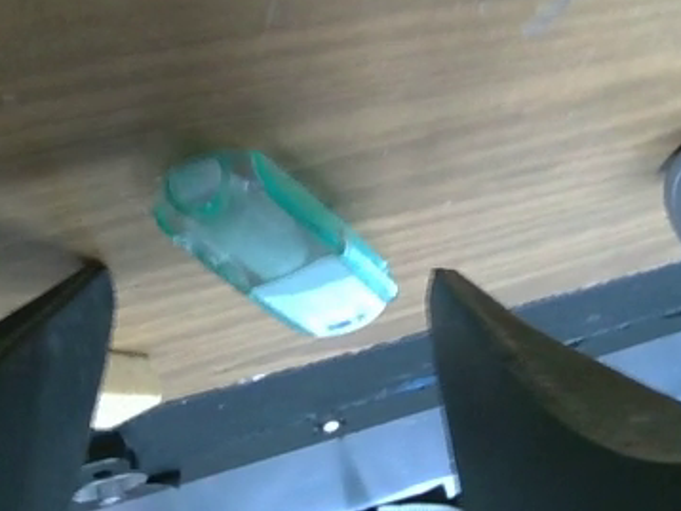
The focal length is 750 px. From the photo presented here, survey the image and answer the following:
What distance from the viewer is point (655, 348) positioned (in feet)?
1.523

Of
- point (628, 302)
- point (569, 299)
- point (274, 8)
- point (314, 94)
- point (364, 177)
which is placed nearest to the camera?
point (274, 8)

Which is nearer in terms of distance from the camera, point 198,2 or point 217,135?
point 198,2

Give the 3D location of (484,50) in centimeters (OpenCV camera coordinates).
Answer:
(2.4, -3.4, 12.2)

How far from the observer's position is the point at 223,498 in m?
0.444

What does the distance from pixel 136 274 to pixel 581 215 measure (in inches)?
4.92

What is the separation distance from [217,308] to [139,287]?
2.9 centimetres

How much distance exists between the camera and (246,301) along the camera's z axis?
187 mm

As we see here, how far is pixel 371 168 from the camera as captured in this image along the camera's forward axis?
146mm

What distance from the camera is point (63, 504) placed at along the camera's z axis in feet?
0.393

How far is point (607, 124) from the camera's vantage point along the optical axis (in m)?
0.164

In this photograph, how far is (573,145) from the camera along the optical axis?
0.167 m

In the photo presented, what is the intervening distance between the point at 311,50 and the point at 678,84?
0.091 m

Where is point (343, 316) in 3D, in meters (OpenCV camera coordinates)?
(0.000, 0.014, 0.176)

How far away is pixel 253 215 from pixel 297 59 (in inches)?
1.15

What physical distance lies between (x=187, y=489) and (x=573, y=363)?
0.316m

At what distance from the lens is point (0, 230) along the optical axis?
0.401 feet

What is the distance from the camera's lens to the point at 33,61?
0.298 ft

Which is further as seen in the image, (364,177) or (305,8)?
(364,177)

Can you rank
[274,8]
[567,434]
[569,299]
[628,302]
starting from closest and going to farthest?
[567,434], [274,8], [569,299], [628,302]

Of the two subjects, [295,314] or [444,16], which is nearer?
[444,16]

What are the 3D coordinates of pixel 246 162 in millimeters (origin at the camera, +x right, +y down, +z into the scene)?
(-15, -15, 119)

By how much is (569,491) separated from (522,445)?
1.5 cm
